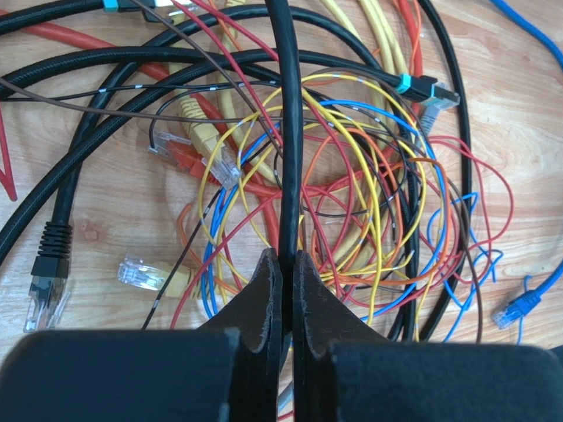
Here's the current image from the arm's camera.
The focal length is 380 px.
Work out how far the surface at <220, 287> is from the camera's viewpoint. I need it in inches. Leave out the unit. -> 7.3
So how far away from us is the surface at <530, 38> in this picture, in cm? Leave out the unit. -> 33.5
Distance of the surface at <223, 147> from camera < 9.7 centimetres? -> No.
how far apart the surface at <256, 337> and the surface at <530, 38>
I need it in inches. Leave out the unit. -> 15.4
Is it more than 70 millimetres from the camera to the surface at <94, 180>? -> Yes.
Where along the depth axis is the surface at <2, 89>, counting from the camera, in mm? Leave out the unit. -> 148
